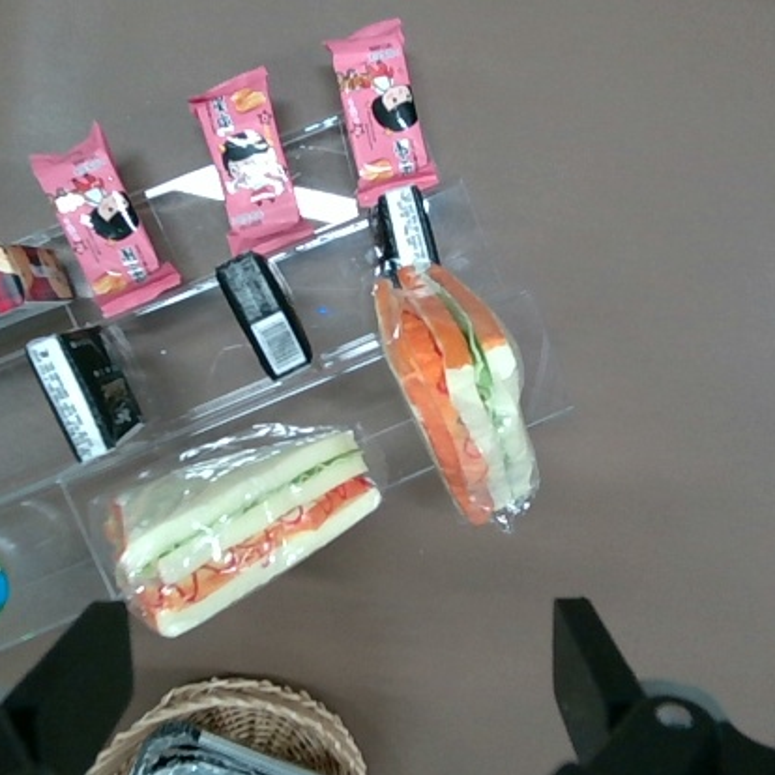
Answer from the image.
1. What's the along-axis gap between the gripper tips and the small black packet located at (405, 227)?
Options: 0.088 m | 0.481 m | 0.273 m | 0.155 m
0.273 m
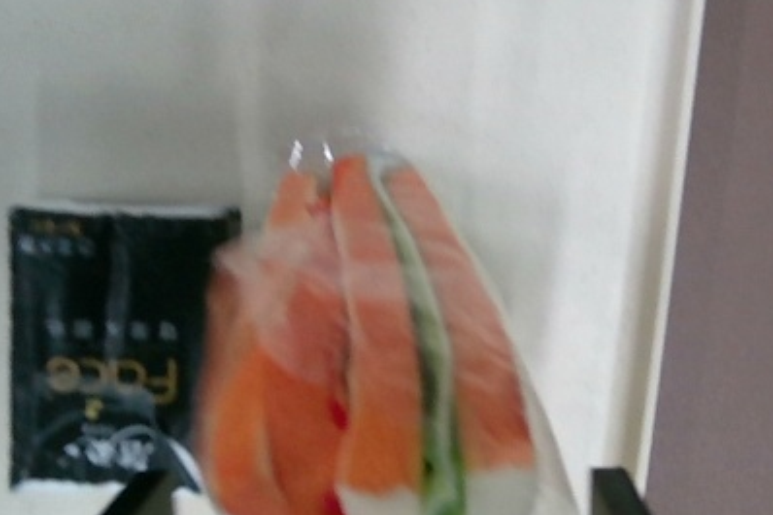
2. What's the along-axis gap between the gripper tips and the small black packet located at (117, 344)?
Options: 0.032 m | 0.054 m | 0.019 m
0.032 m
